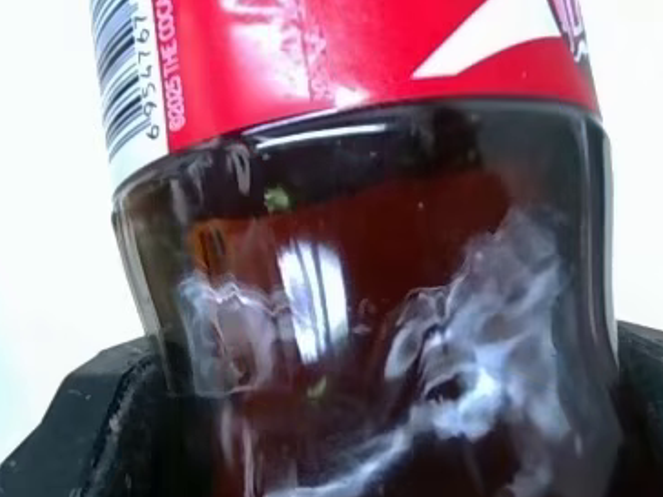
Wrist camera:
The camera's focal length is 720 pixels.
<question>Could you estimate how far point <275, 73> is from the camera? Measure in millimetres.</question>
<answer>69 mm.</answer>
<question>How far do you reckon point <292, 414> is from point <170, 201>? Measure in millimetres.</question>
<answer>25 mm.</answer>
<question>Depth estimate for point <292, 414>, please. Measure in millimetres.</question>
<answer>70 mm.</answer>
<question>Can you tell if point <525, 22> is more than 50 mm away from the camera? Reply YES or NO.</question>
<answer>YES.</answer>
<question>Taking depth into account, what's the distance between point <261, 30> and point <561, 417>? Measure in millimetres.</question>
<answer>48 mm.</answer>
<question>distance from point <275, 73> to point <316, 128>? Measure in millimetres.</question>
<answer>7 mm.</answer>
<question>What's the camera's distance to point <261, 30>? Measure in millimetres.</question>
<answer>70 mm.</answer>
